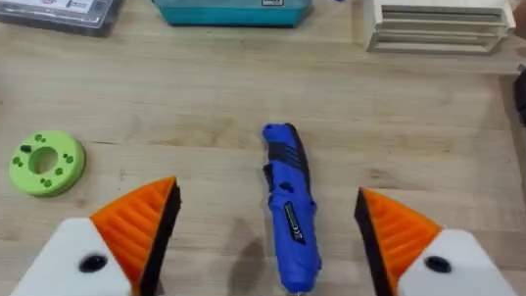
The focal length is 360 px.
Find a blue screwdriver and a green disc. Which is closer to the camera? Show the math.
Blue screwdriver: at (287, 172), depth: about 43.0 cm
Green disc: at (48, 161), depth: about 47.6 cm
Depths: 43.0 < 47.6
Closer: blue screwdriver
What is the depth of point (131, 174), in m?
0.472
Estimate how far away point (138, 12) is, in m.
0.577
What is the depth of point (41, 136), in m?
0.472
